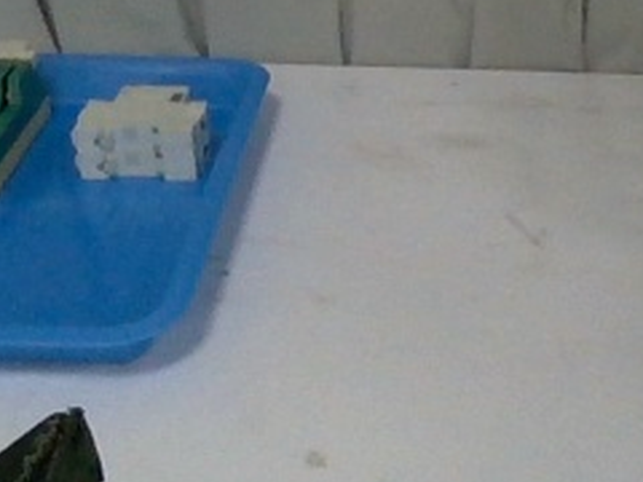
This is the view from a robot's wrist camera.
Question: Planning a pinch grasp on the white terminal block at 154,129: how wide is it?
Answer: Looks like 3.2 in.

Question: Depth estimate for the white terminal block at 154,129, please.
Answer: Depth: 25.4 in.

